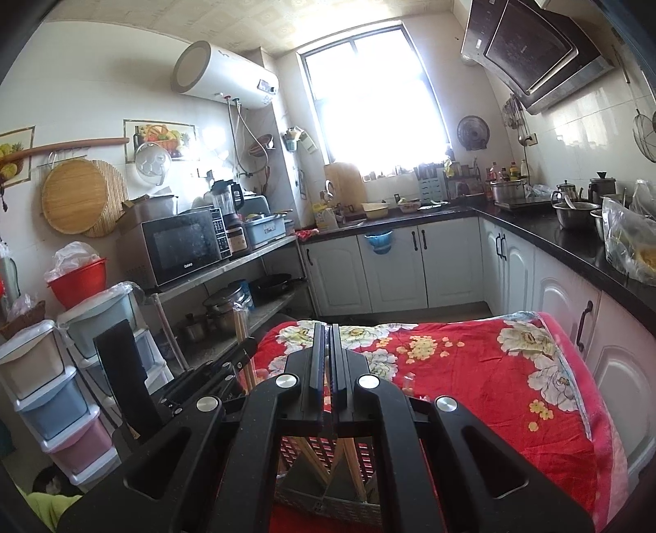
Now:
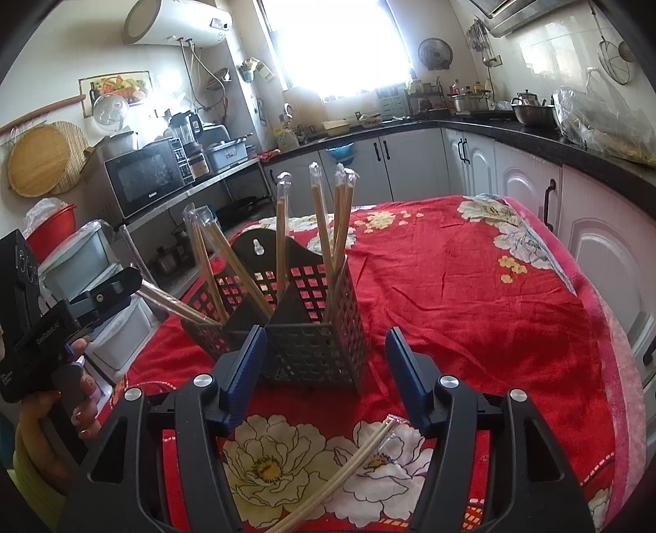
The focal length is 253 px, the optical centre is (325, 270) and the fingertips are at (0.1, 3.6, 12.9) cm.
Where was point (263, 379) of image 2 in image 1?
[303, 508]
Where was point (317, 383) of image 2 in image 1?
[354, 521]
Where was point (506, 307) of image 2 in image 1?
[527, 460]
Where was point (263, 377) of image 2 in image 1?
[302, 507]
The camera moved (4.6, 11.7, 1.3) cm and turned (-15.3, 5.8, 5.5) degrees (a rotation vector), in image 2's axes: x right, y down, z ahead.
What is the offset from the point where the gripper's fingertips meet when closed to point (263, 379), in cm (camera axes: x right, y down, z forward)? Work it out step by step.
Match in image 1: (303, 508)
Lens distortion: too large to triangulate
Depth ≈ 26.5 cm
Right of the camera ≈ -7.1 cm
Down from the camera ≈ 12.5 cm
Offset = (right, down, depth) - fingertips = (-7.1, 12.5, 26.5) - (0.1, 3.6, 12.9) = (-7.2, 8.9, 13.6) cm
Is that point where the fingertips would close? no
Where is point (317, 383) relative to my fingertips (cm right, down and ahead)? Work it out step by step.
Match in image 1: (354, 521)
Lens distortion: too large to triangulate
Depth ≈ 24.2 cm
Right of the camera ≈ -0.9 cm
Down from the camera ≈ 11.7 cm
Offset = (right, down, depth) - fingertips = (-0.9, 11.7, 24.2) - (0.1, 3.6, 12.9) = (-1.0, 8.1, 11.3) cm
Is that point where the fingertips would close? no
